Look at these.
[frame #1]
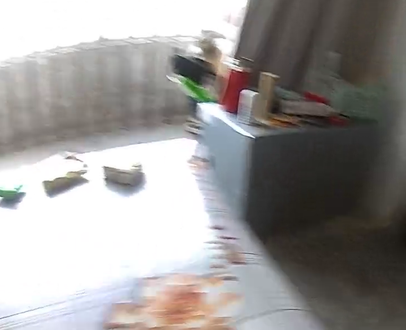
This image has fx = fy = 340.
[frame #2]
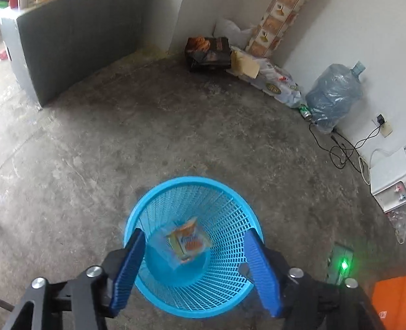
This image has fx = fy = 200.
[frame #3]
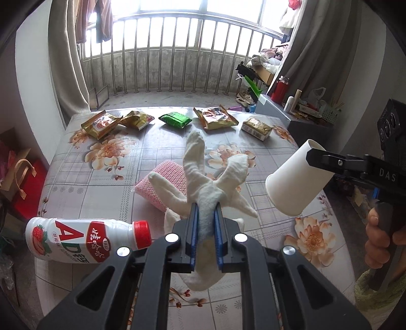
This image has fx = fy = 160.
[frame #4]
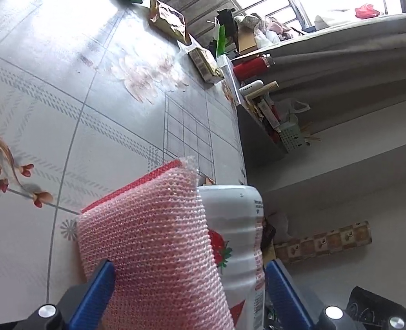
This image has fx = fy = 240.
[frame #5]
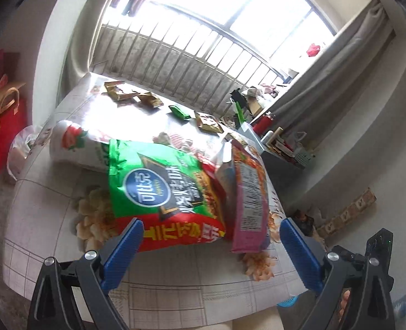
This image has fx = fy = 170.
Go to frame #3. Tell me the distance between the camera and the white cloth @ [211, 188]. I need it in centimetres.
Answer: About 13.1 centimeters.
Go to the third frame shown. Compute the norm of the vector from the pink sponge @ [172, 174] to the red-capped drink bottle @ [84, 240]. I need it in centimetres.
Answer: About 16.2 centimeters.
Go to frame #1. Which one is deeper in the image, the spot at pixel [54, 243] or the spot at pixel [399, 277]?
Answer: The spot at pixel [399, 277] lies farther out.
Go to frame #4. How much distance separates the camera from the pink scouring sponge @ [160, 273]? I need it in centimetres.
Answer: Roughly 9.5 centimeters.
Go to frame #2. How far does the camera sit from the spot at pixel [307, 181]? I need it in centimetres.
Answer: It's 78.9 centimeters away.
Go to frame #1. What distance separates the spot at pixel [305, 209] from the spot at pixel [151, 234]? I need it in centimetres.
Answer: 88.1 centimeters
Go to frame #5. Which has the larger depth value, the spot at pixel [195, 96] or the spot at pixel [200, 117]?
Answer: I'd go with the spot at pixel [195, 96].
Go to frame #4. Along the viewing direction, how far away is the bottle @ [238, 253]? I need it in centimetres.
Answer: It's roughly 12.7 centimeters from the lens.
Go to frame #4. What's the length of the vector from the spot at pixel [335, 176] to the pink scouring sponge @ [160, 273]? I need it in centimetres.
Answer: The distance is about 144.7 centimeters.
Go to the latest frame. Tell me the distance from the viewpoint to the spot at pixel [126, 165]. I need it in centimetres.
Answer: The camera is 19.2 centimeters from the spot at pixel [126, 165].
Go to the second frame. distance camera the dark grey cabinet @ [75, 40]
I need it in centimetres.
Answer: Roughly 50.8 centimeters.
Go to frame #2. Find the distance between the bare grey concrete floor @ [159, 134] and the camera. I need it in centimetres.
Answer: Maybe 65.8 centimeters.
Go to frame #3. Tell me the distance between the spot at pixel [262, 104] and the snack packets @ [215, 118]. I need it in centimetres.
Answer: 72.5 centimeters
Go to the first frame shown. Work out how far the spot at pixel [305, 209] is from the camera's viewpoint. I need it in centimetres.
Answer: Roughly 119.4 centimeters from the viewpoint.
